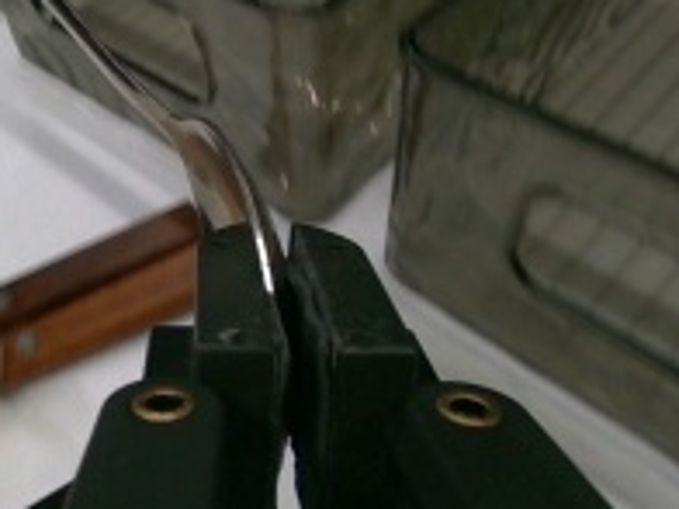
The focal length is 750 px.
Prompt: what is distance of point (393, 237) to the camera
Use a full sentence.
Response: The depth of point (393, 237) is 19.8cm.

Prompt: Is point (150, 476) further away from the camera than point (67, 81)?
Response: No

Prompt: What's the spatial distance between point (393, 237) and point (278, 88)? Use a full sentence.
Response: Point (393, 237) and point (278, 88) sit about 4.8cm from each other.

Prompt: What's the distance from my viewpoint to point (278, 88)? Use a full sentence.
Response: From the lens, point (278, 88) is about 18.3cm away.

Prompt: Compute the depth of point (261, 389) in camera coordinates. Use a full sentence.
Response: In this image, the depth of point (261, 389) is roughly 7.5cm.

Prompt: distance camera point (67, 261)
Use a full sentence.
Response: Point (67, 261) sits 20.3cm from the camera.

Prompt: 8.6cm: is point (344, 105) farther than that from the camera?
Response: Yes

